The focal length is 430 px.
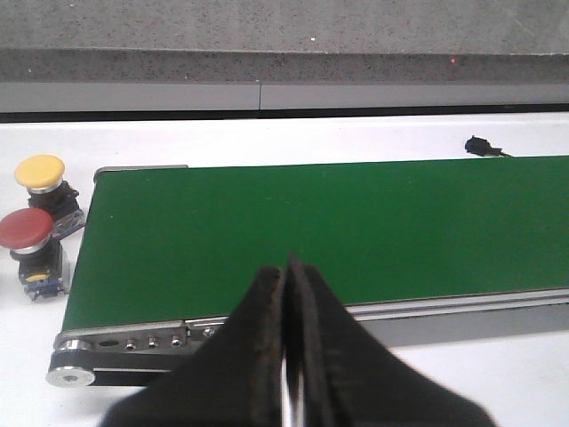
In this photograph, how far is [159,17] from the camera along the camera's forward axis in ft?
1.745

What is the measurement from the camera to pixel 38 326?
348mm

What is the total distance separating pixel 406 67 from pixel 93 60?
0.363m

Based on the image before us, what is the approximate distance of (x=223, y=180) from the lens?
384 millimetres

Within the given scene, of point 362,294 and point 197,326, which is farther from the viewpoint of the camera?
point 362,294

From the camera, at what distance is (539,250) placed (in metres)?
0.355

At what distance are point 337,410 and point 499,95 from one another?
2.099 ft

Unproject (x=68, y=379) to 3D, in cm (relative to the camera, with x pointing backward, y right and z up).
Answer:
(-26.7, -13.2, -11.2)

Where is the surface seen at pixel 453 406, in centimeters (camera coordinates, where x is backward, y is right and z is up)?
(-6.0, 2.3, -2.9)

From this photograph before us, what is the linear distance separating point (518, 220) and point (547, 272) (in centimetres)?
5.3

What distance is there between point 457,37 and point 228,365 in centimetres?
59.0

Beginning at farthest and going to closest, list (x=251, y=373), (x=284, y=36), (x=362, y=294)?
(x=284, y=36), (x=362, y=294), (x=251, y=373)

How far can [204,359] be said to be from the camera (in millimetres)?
71

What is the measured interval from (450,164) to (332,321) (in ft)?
1.222

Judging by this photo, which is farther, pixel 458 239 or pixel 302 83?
pixel 302 83

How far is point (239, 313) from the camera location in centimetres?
9.0

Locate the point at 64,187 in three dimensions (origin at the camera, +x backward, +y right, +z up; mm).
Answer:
(-389, -196, 6)

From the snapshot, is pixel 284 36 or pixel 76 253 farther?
pixel 284 36

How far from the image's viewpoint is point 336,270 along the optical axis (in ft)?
1.071

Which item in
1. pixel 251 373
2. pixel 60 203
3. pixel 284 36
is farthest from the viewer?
pixel 284 36

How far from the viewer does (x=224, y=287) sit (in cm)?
30.8

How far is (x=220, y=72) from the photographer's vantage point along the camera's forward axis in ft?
1.676
